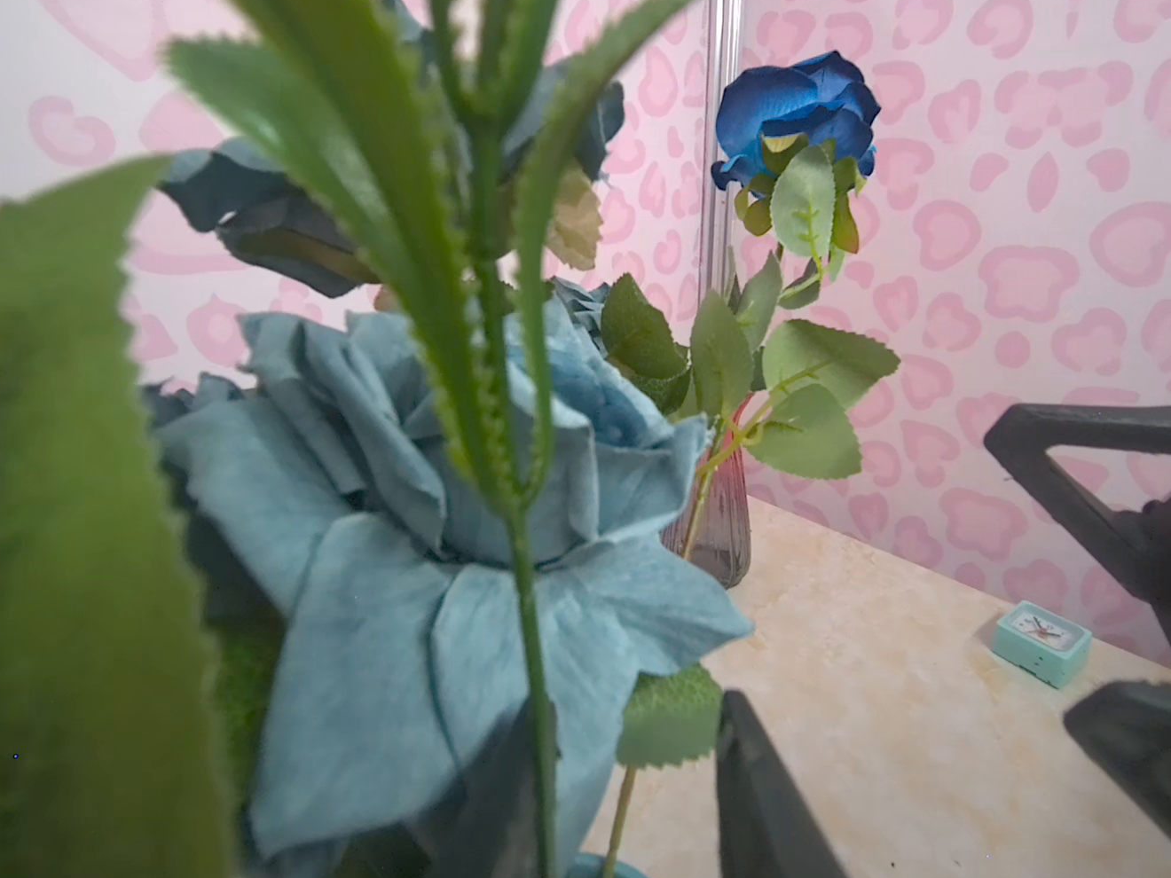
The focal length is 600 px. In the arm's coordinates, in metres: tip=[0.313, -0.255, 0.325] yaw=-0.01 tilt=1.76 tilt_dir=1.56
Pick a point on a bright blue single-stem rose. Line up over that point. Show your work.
Bright blue single-stem rose: at (809, 97)
Spot straight below the gripper: (624, 763)
Error right in the image: about 0.074 m
Error up in the image: about 0.180 m
Image right, in the arm's axes = (cos(yaw), sin(yaw)) = (cos(-0.01), sin(-0.01)) = (1.000, -0.010)
Image up, in the arm's axes = (-sin(yaw), cos(yaw)) = (0.010, 1.000)
Move = error right * image right + error up * image up = 0.074 * (1.000, -0.010) + 0.180 * (0.010, 1.000) = (0.076, 0.179) m
Target = tip + move = (0.313, -0.255) + (0.076, 0.179) = (0.389, -0.076) m
Length of the move = sqrt(0.076^2 + 0.179^2) = 0.194 m
Lined up before the move (within 0.02 m)? 0.194 >= 0.02, so no
